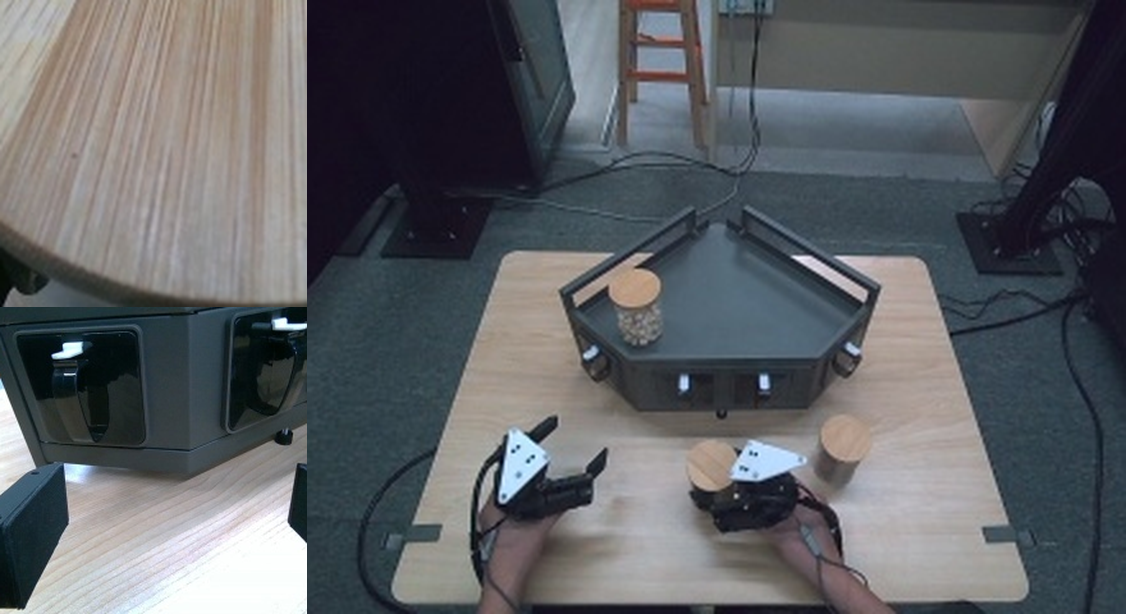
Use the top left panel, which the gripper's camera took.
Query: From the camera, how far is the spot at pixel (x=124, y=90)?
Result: Approximately 6.1 cm.
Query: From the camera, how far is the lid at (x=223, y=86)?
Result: Approximately 6.2 cm.
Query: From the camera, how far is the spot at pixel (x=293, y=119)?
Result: Approximately 5.9 cm.
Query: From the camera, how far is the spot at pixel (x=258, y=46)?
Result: Approximately 6.7 cm.
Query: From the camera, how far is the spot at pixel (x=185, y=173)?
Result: Approximately 5.4 cm.
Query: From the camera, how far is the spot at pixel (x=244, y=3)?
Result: Approximately 7.3 cm.
